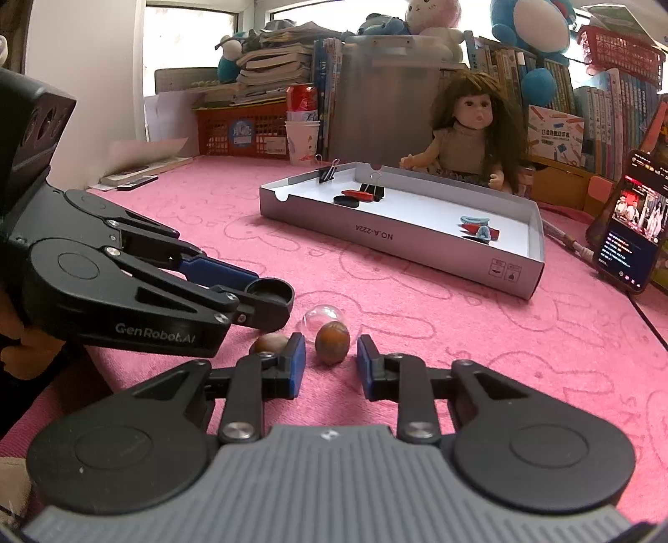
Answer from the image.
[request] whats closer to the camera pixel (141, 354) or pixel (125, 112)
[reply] pixel (141, 354)
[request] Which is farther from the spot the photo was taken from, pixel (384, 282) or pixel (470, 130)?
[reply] pixel (470, 130)
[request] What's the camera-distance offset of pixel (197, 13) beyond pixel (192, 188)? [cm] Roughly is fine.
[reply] 19
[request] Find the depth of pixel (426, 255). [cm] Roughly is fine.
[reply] 26
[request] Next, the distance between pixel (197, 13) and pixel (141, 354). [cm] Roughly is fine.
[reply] 106
